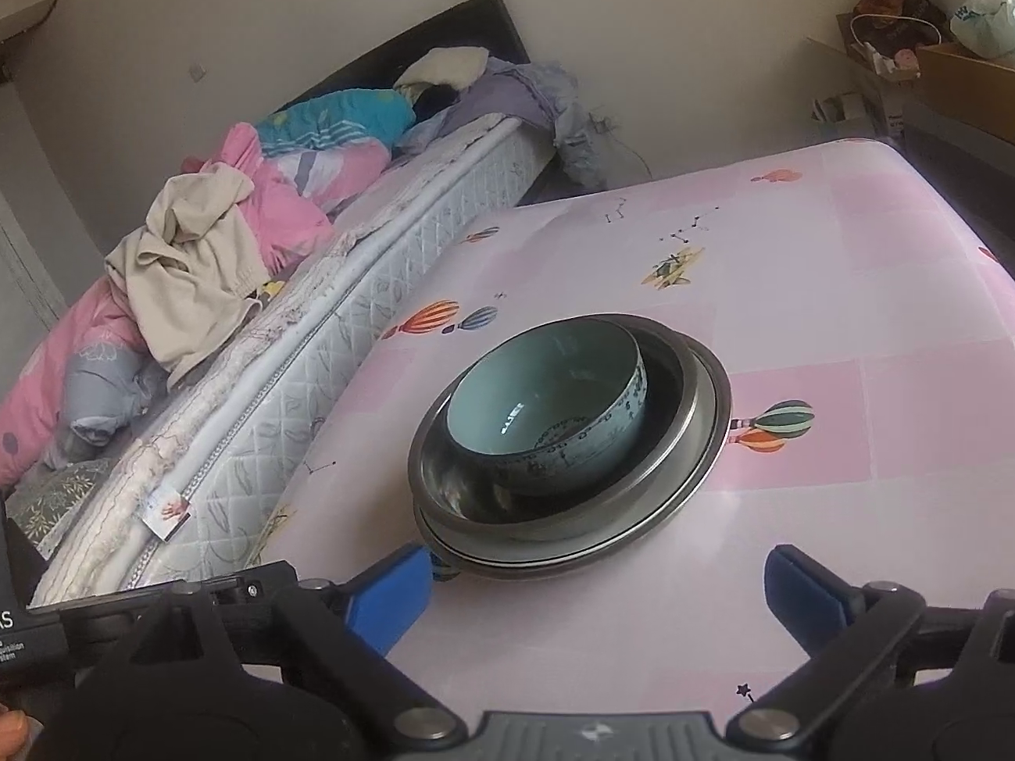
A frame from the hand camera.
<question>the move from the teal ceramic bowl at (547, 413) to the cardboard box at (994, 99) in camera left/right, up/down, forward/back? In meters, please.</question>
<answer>right by 0.626 / up by 0.474 / forward by 0.261</answer>
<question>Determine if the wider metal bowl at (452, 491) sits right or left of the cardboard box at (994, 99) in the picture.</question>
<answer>left</answer>
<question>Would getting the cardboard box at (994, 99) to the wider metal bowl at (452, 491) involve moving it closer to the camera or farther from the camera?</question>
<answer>closer</answer>
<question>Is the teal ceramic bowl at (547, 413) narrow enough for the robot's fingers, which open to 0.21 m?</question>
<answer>yes</answer>
